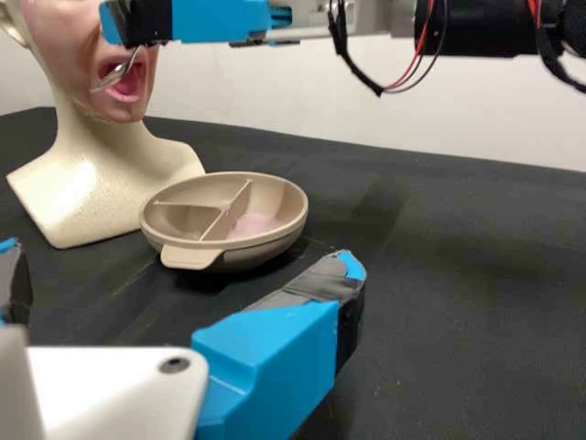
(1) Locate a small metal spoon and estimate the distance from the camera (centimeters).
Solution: (111, 77), 36.7 centimeters
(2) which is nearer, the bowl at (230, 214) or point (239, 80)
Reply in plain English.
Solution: Between point (239, 80) and the bowl at (230, 214), the nearer to the camera turns out to be the bowl at (230, 214).
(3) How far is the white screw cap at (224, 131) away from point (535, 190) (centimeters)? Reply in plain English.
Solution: I can't spot any white screw cap.
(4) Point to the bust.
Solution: (92, 184)
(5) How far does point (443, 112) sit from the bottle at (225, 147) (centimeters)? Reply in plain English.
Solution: The camera can't see the bottle from here.
